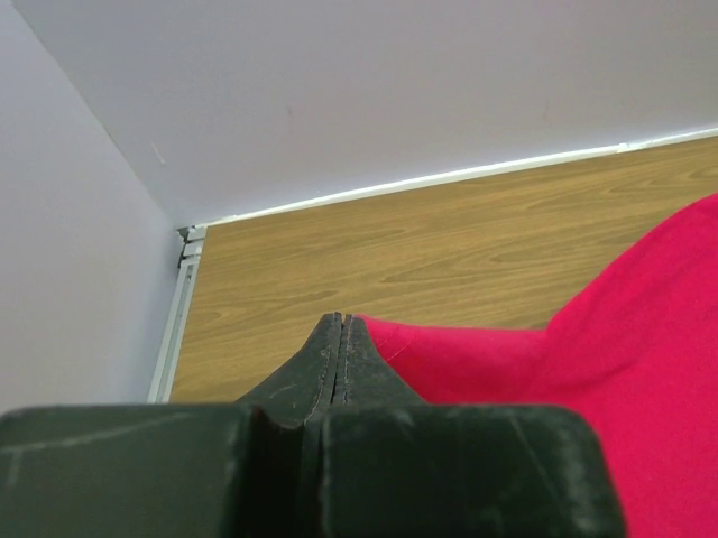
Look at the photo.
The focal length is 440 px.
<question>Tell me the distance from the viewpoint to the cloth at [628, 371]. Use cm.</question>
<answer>35.7</answer>
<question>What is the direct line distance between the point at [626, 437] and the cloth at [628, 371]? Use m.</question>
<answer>0.054</answer>
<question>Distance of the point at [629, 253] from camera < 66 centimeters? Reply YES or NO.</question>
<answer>YES</answer>
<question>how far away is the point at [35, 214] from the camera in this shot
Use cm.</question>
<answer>38.8</answer>
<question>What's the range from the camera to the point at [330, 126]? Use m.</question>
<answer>0.526</answer>
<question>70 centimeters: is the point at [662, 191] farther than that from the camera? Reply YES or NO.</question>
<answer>NO</answer>
